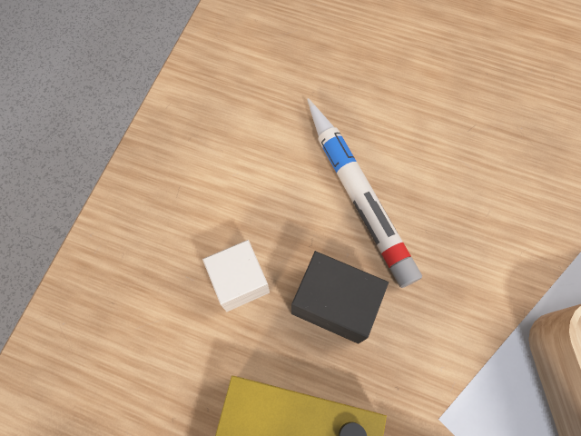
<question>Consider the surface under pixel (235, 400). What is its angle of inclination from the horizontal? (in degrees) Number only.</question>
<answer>0</answer>
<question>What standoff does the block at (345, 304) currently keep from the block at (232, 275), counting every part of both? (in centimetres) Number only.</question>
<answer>1.7</answer>
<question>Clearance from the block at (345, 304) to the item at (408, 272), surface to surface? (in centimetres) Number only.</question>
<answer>1.3</answer>
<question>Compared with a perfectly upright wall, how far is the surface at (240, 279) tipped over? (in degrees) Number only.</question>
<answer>90</answer>
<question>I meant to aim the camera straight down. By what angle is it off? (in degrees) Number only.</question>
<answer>20</answer>
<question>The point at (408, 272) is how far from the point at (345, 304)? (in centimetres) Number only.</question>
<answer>5.2</answer>
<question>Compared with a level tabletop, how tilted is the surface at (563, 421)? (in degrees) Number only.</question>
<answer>90</answer>
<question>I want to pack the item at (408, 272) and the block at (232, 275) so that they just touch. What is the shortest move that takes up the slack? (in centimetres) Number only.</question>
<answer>7.1</answer>
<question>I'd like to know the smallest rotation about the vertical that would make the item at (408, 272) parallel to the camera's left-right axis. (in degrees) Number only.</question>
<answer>65</answer>
